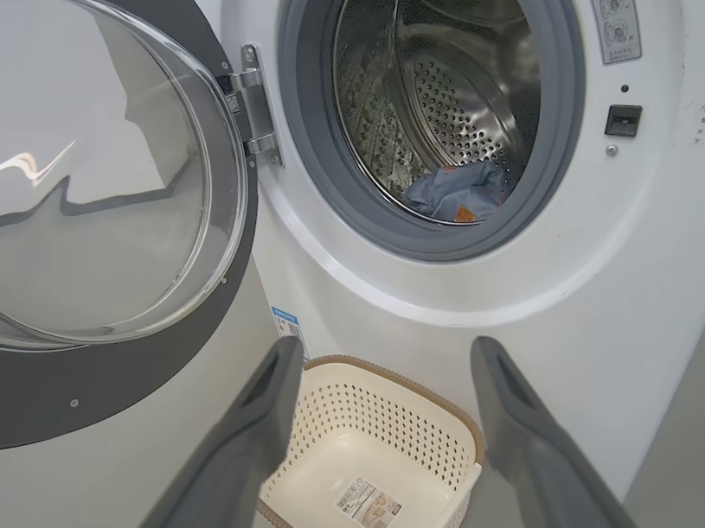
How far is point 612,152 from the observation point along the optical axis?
0.989 feet

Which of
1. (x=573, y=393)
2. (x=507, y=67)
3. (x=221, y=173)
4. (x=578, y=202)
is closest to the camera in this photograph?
(x=578, y=202)

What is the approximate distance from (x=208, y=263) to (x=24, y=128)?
0.203m

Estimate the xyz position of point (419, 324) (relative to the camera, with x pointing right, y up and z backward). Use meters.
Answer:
(0.079, -0.072, -0.503)

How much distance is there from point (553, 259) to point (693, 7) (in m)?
0.202

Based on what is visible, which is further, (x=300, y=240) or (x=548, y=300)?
(x=300, y=240)

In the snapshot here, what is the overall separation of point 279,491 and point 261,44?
546mm

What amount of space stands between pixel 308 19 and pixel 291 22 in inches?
0.70

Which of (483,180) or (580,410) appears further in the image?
(483,180)

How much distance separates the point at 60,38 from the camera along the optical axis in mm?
366

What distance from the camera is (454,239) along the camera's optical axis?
43.5cm

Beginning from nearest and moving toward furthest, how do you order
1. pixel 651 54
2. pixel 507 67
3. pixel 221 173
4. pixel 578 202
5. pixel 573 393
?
pixel 651 54
pixel 578 202
pixel 573 393
pixel 221 173
pixel 507 67

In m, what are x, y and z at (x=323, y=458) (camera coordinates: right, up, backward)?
(-0.041, -0.275, -0.594)

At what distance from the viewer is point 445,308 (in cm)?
48.2

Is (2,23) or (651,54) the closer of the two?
(651,54)

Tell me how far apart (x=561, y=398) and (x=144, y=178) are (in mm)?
477

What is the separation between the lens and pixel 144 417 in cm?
71.2

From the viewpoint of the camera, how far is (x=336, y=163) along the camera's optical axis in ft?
1.712

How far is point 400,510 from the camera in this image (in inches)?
20.09

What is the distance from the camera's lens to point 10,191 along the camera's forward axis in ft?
1.187

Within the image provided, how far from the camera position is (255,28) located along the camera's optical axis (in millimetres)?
460

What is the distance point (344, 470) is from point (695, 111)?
21.46 inches

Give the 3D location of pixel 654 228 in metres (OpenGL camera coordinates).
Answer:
(0.215, 0.025, -0.292)
